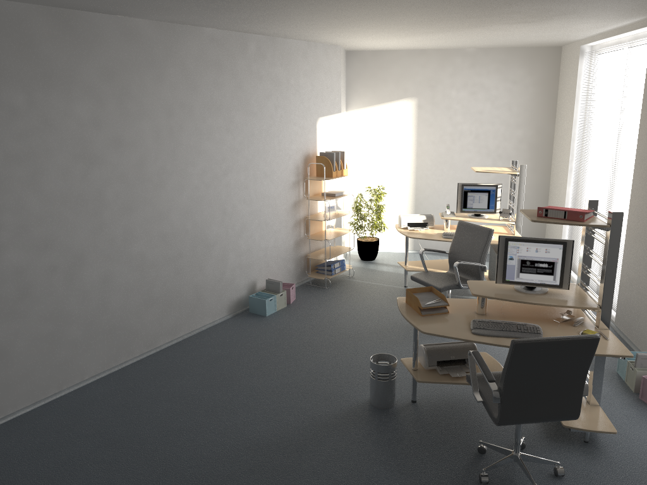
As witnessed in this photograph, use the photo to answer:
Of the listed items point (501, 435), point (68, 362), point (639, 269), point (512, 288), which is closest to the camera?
point (501, 435)

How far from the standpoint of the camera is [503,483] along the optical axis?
3.46m

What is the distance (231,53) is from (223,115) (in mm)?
632

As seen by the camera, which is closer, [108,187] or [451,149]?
[108,187]

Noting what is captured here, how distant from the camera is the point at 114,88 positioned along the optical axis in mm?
4625

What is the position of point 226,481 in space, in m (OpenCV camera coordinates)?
(-0.61, 1.49, 3.50)

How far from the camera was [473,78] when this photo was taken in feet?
26.2

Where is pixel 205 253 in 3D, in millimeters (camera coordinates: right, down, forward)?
(-1214, 113, 5743)

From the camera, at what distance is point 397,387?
4.62 m

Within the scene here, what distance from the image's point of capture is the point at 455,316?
4179 mm

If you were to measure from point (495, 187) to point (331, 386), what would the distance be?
3424mm

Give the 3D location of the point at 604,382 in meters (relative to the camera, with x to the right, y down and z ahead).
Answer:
(2.34, 1.17, 4.67)

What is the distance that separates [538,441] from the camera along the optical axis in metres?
3.88

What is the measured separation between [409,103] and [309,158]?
2.06 m

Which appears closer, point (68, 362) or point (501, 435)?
point (501, 435)

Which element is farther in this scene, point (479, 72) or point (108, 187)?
point (479, 72)

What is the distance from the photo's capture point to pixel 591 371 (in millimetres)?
4037

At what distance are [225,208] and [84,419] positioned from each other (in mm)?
2516

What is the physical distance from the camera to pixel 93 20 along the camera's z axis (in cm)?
439

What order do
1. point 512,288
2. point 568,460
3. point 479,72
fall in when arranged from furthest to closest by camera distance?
1. point 479,72
2. point 512,288
3. point 568,460

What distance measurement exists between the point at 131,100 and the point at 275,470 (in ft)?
10.5

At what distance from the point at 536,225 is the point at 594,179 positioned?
1.85 metres

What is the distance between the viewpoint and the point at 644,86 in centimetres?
520
